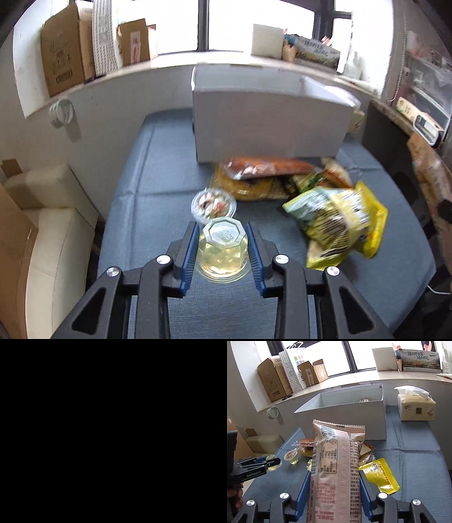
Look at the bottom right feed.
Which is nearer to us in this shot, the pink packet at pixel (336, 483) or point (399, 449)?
The pink packet at pixel (336, 483).
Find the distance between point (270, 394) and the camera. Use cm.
Around 90.8 centimetres.
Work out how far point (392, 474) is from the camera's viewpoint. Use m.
Around 0.220 metres.
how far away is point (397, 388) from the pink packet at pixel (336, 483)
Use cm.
Around 40.4 centimetres.
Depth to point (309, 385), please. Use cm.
Around 90.7 centimetres.
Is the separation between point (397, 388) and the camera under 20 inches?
Yes.
